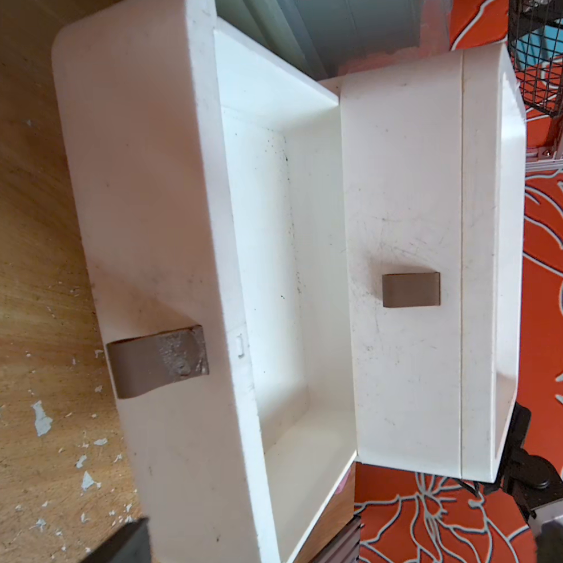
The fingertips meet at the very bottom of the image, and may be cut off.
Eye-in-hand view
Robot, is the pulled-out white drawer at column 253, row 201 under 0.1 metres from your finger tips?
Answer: No.
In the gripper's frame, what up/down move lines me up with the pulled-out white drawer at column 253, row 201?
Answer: Up: 0.039 metres.
